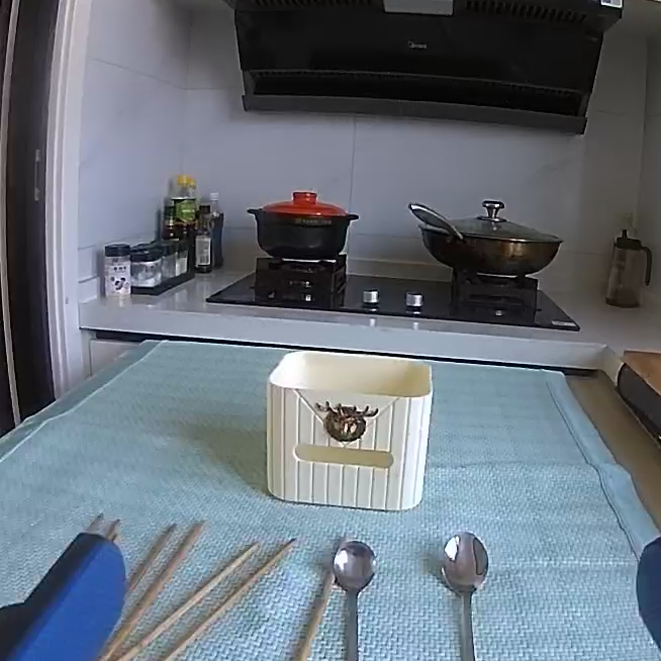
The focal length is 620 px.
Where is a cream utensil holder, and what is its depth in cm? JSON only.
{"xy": [346, 421], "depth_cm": 59.1}
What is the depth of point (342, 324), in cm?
112.0
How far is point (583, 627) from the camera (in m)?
0.444
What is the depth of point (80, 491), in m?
0.592
